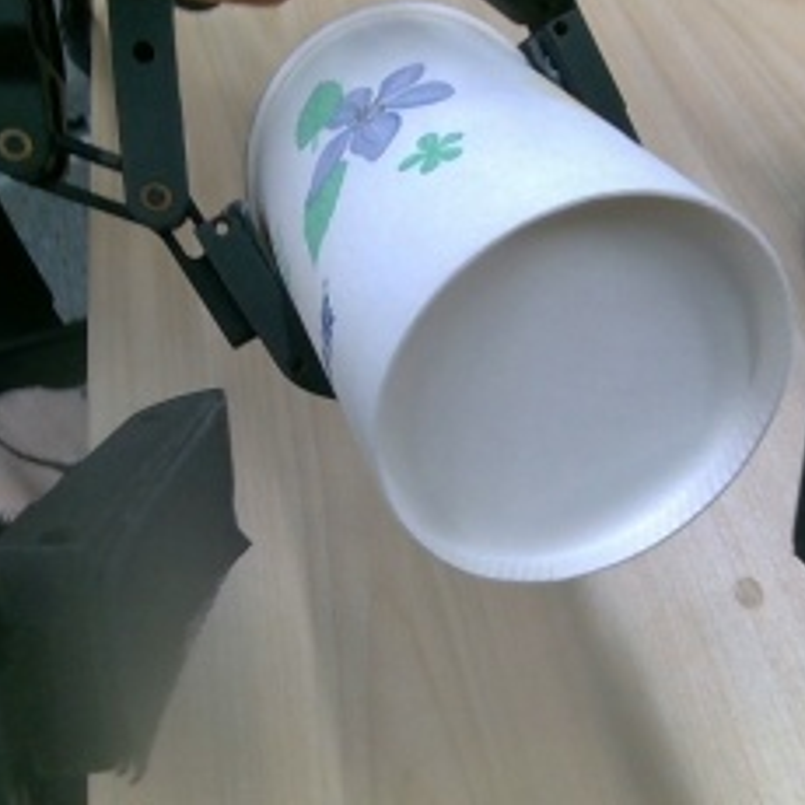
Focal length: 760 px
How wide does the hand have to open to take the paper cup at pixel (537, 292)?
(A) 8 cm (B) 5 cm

B

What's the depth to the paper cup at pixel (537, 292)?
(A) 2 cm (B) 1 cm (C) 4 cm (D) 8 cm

D

